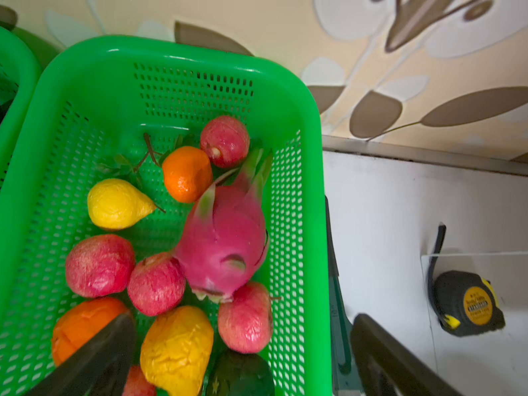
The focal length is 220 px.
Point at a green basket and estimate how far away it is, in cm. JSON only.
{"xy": [121, 86], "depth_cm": 24.2}
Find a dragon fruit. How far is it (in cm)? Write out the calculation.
Pixel: (221, 249)
Endpoints: (192, 207), (268, 240)
Size in the image = sqrt((268 - 192)^2 + (240 - 207)^2) = 83 px
Physical size: about 7.4 cm
Depth = focal length * physical size / size in the image = 220 * 7.4 / 83 = 19.6 cm
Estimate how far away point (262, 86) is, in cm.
24.7
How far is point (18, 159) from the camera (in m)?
0.18
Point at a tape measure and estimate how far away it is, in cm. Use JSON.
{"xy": [463, 299], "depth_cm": 27.1}
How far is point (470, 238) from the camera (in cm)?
33.2
